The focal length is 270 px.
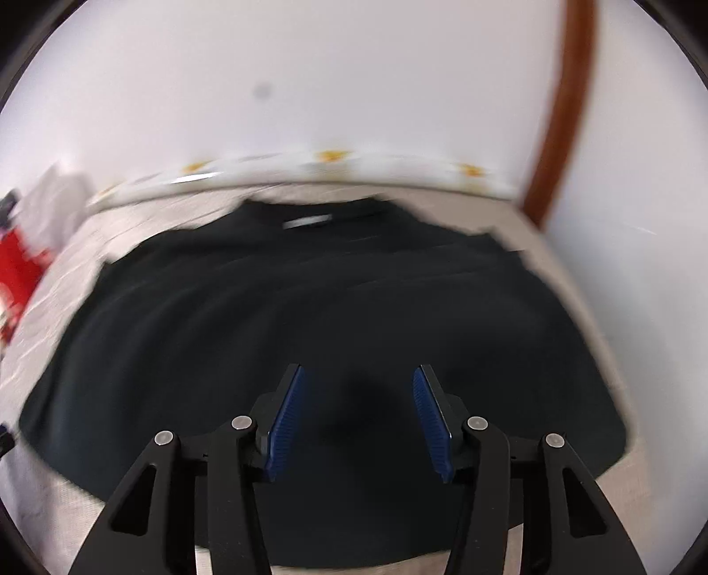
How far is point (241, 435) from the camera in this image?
2.65 inches

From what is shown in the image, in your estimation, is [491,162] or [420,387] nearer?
[420,387]

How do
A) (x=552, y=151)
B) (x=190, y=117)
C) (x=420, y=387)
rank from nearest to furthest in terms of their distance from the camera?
(x=420, y=387)
(x=190, y=117)
(x=552, y=151)

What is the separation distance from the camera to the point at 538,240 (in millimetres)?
363

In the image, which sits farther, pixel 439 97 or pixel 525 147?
pixel 525 147

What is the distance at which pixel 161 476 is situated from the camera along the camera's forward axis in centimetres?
4.6

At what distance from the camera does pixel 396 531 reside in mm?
114

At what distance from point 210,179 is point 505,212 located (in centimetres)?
51.3

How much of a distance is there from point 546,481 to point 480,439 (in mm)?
25

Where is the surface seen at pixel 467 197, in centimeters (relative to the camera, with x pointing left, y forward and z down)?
(-19.5, 42.6, -17.8)

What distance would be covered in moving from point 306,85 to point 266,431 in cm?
46.8

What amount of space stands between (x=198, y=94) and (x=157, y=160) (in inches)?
6.11

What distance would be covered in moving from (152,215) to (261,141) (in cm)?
22.9

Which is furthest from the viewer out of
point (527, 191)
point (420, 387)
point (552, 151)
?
point (527, 191)

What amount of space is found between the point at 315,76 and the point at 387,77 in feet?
0.383

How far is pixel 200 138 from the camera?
0.365 meters

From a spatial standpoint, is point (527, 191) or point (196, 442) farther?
point (527, 191)

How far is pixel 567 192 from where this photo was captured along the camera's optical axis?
0.405m

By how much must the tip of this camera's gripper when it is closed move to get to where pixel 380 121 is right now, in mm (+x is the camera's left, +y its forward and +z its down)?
(-39, 261, -338)

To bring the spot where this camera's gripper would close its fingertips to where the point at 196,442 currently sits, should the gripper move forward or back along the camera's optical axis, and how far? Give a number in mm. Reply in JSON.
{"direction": "back", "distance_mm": 66}

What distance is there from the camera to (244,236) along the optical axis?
278mm

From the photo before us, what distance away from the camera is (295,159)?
398 mm

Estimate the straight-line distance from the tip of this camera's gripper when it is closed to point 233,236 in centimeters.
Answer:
22.7

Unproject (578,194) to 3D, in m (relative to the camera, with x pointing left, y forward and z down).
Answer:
(-0.443, 0.378, -0.209)

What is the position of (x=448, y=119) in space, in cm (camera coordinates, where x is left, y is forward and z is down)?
(-16.4, 38.8, -32.0)

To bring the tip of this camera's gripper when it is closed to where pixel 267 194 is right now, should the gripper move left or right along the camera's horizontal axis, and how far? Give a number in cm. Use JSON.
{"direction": "left", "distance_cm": 14.1}

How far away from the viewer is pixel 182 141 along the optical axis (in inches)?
14.19
